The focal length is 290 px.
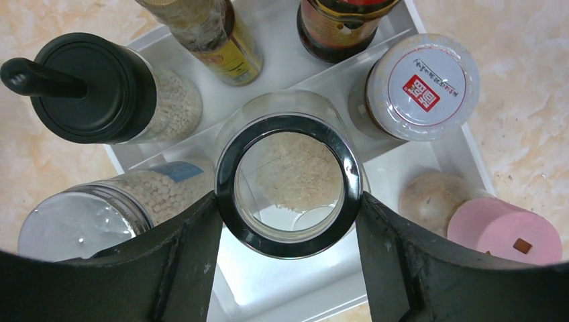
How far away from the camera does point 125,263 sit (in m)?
0.058

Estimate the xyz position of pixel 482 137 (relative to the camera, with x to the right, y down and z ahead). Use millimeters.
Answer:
(177, -22, 264)

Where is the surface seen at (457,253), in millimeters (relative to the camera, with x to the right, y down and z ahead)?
(43, 24, 73)

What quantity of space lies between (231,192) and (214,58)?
0.298 ft

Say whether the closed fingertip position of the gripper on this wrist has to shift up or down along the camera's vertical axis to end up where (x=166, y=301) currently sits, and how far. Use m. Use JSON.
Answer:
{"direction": "down", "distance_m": 0.017}

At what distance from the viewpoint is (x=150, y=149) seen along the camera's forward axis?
274 mm

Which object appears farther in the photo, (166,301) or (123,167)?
(123,167)

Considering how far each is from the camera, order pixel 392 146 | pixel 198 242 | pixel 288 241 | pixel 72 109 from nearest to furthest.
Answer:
pixel 198 242
pixel 288 241
pixel 72 109
pixel 392 146

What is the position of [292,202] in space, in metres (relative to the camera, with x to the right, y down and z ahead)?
(0.002, 0.022, 0.152)

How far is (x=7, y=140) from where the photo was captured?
0.928 ft

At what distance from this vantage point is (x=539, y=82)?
25.7 centimetres

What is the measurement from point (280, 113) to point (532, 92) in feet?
0.852

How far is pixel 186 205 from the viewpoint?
0.589 feet

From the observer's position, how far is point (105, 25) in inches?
10.54

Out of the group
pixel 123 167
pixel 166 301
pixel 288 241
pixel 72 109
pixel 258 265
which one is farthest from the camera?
pixel 258 265

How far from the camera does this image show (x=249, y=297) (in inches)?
11.34

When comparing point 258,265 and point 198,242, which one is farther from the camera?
point 258,265

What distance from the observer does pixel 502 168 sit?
0.871ft

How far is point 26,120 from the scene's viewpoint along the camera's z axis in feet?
0.919

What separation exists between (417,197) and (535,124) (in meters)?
0.128

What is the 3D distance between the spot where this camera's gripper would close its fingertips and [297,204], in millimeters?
6

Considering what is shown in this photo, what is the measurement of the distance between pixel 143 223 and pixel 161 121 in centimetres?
8.9

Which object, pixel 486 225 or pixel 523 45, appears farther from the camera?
pixel 523 45

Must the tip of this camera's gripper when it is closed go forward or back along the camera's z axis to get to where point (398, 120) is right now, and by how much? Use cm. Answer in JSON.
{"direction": "forward", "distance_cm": 1.9}

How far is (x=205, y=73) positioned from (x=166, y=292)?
0.226m

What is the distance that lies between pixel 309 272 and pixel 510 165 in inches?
8.38

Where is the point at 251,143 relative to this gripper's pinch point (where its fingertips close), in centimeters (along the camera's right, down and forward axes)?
(-1.6, -2.7, -2.1)
